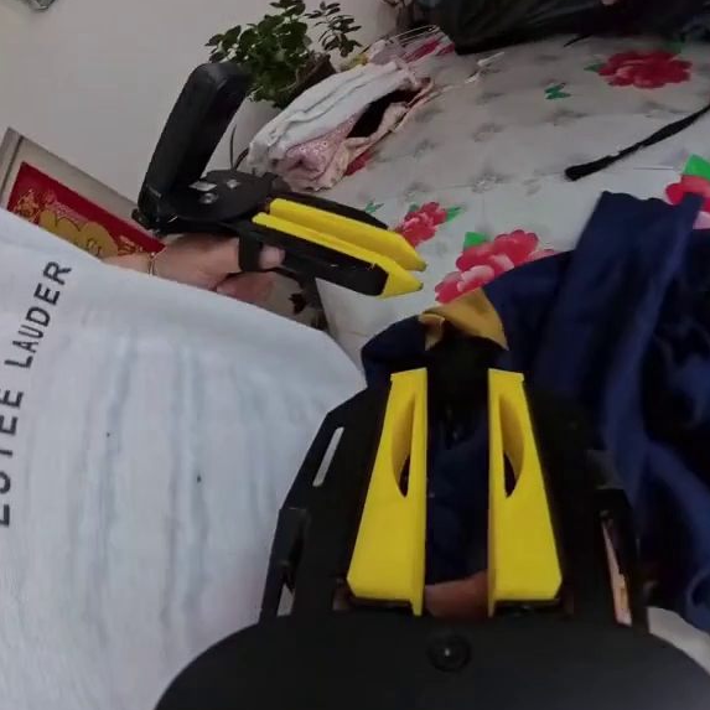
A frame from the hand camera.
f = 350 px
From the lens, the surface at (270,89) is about 97 cm away.
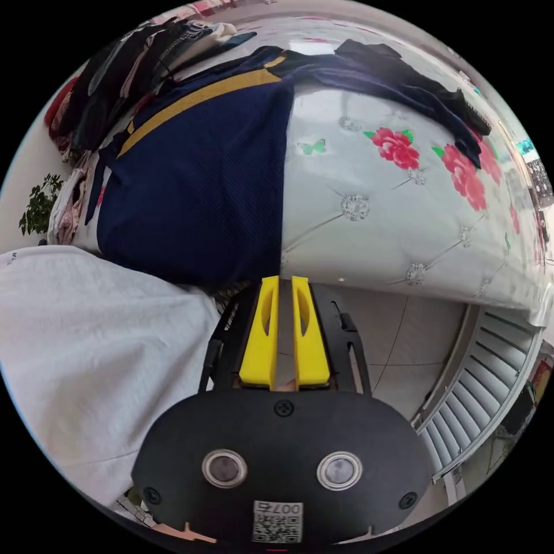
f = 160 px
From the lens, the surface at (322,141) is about 19 cm away.
